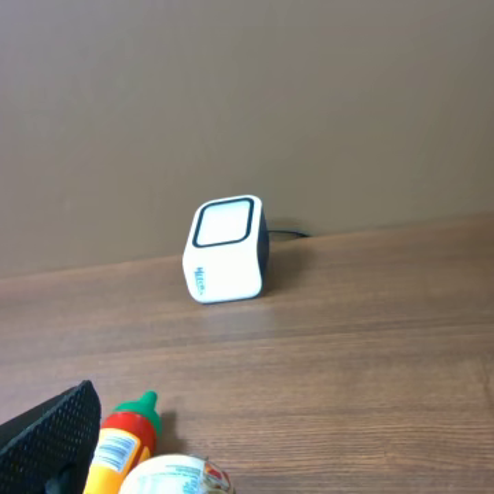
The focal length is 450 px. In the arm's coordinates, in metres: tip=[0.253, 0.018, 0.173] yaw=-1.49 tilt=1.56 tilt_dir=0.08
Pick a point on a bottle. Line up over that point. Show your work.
Bottle: pixel (131, 427)
Going straight down, the gripper lands: below the image
Offset right in the image: about -0.158 m
Offset up in the image: about 0.154 m
Image right, in the arm's axes = (cos(yaw), sin(yaw)) = (cos(-1.49), sin(-1.49)) = (0.081, -0.997)
Image up, in the arm's axes = (-sin(yaw), cos(yaw)) = (0.997, 0.081)
Move = offset right * image right + offset up * image up = -0.158 * (0.081, -0.997) + 0.154 * (0.997, 0.081) = (0.141, 0.170) m
Target = tip + move = (0.253, 0.018) + (0.141, 0.170) = (0.394, 0.188) m
Length of the move = sqrt(0.141^2 + 0.170^2) = 0.221 m
Lined up before moving (within 0.02 m)? 0.221 >= 0.02, so no
